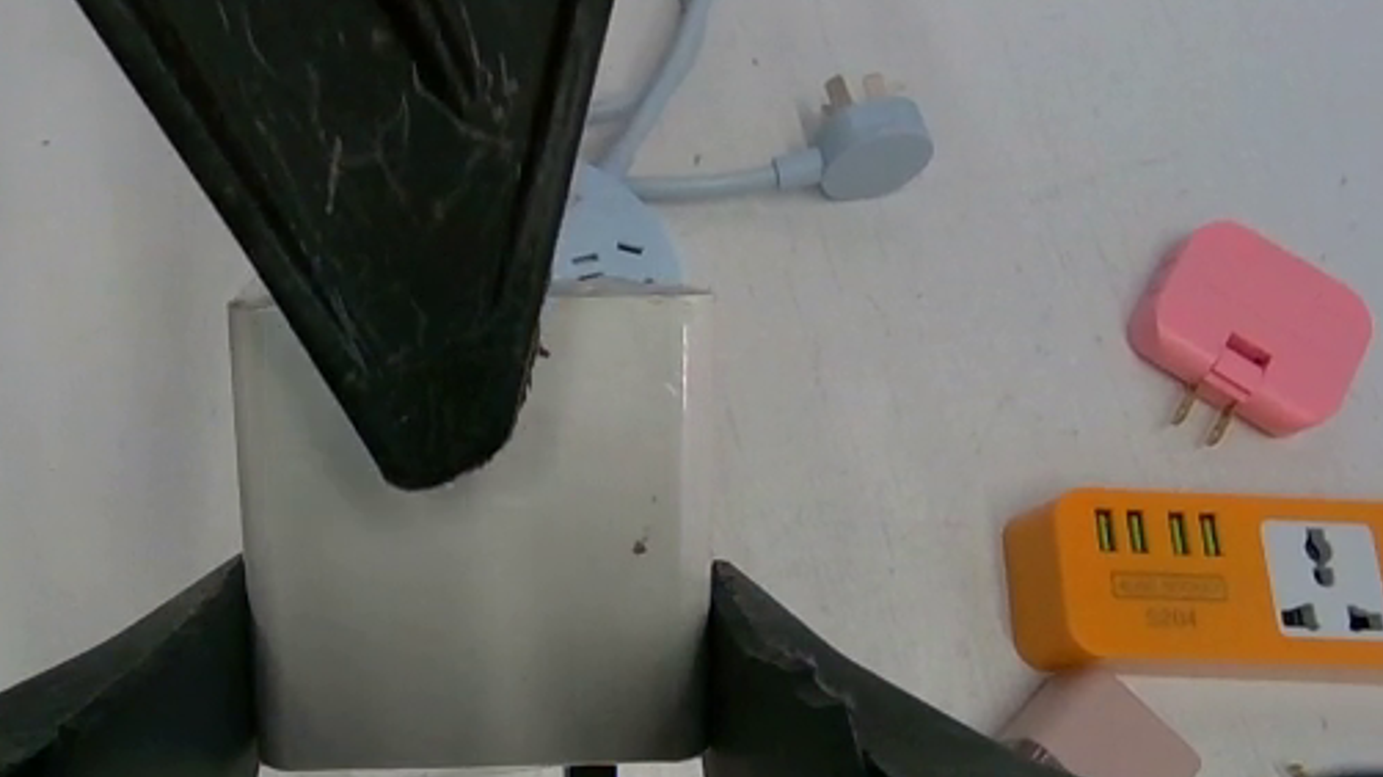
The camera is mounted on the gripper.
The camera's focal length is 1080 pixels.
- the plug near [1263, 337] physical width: 6.8 centimetres.
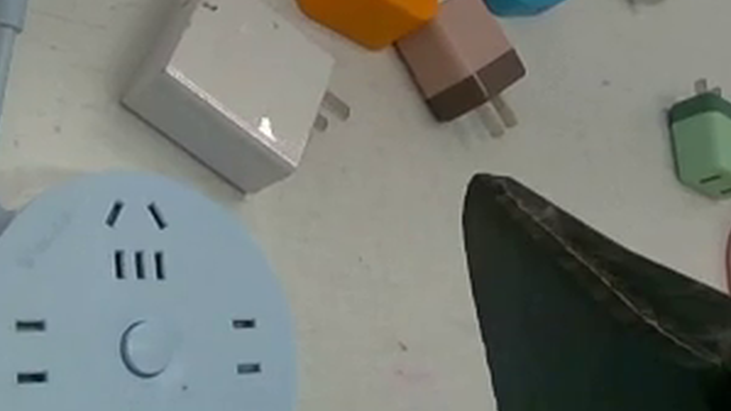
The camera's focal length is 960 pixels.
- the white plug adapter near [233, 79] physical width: 5.9 centimetres.
